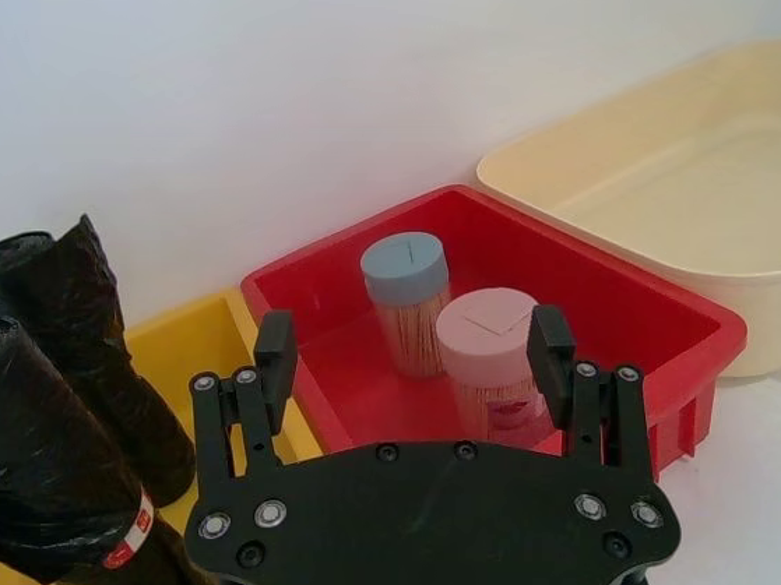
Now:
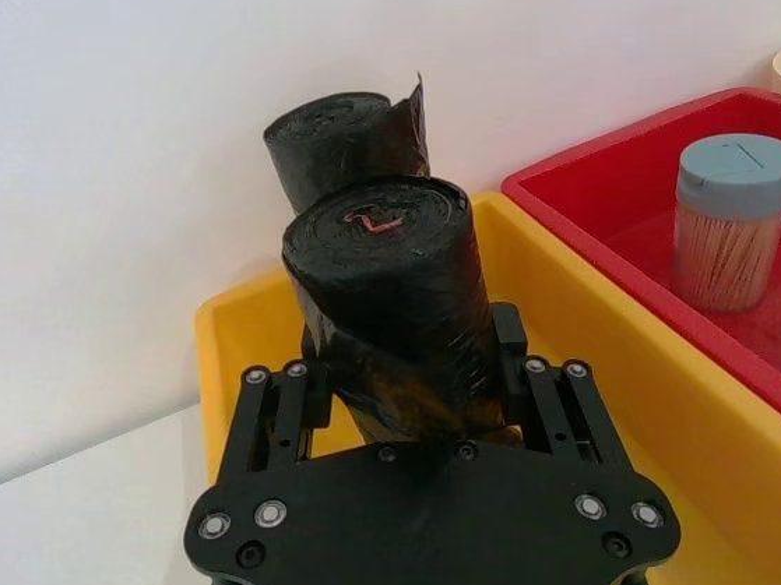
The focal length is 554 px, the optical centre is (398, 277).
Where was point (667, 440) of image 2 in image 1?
hidden
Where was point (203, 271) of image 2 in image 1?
out of view
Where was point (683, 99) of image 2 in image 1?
[413, 195]
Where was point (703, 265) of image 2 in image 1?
[395, 341]
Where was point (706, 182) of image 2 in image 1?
[370, 276]
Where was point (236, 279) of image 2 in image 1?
hidden
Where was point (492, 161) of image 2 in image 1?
[240, 261]
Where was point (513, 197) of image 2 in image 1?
[245, 294]
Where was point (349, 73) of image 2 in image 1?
[84, 201]
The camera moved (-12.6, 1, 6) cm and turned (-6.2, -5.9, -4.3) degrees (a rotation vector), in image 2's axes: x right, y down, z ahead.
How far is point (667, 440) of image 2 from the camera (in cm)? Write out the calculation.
Match in image 1: hidden, so can't triangulate
Depth ≈ 22.0 cm
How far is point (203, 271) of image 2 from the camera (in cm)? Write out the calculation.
Match in image 1: out of view, so can't triangulate
Depth ≈ 31.0 cm
